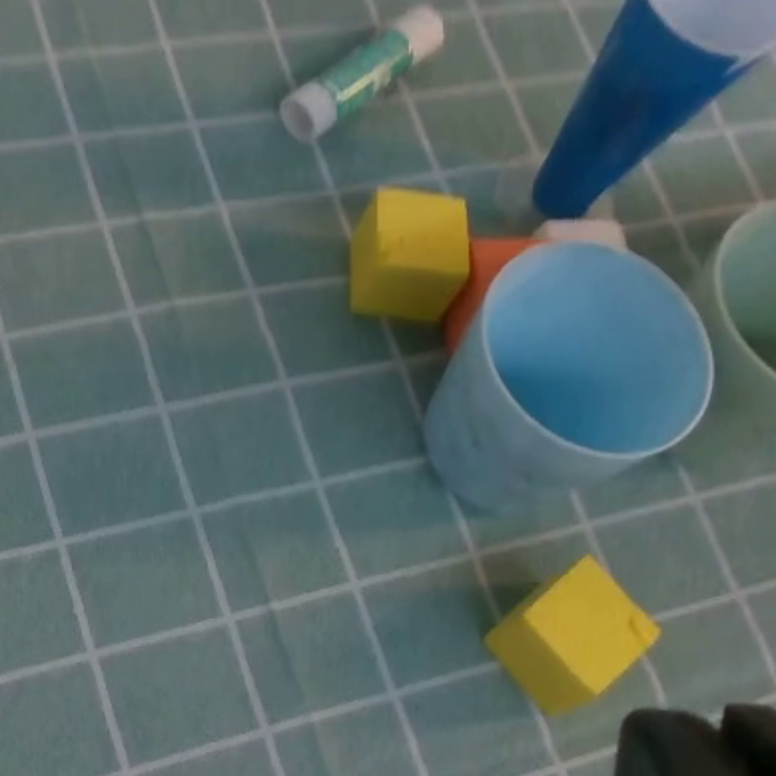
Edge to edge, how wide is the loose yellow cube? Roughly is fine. 5 cm
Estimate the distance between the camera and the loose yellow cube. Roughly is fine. 39 cm
